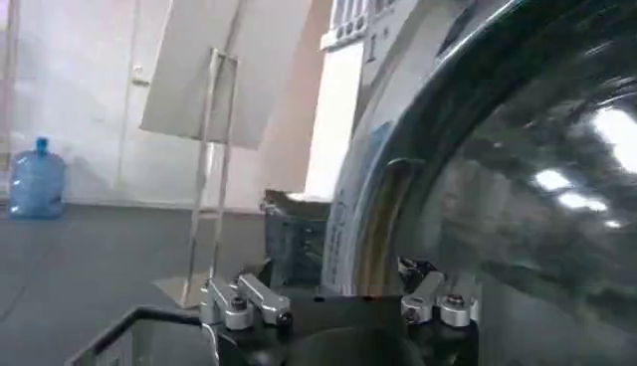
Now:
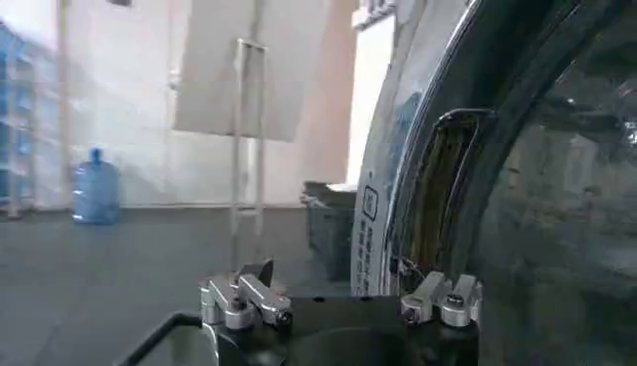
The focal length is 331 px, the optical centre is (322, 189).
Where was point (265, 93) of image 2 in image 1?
[234, 103]
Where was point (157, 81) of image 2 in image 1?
[117, 74]
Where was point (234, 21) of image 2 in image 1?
[211, 32]
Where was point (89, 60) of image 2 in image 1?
[40, 43]
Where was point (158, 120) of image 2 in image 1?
[115, 114]
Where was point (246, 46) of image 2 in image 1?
[220, 56]
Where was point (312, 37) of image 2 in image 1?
[283, 55]
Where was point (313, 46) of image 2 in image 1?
[283, 63]
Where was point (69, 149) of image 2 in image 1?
[10, 136]
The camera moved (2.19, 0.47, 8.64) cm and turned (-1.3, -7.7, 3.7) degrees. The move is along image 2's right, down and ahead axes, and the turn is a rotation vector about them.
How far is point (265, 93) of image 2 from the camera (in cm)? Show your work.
Match in image 1: (234, 103)
Lens distortion: small
Without the rotation = (234, 103) rotated by (1.3, 7.7, -3.7) degrees = (274, 102)
Parallax in x = 274 − 265 = 9 px, too small to triangulate
Estimated depth ≈ 118.2 cm
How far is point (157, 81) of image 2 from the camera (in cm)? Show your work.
Match in image 1: (117, 74)
Lens distortion: small
Without the rotation = (117, 74) rotated by (1.3, 7.7, -3.7) degrees = (166, 85)
Parallax in x = 166 − 157 = 9 px, too small to triangulate
Estimated depth ≈ 258.7 cm
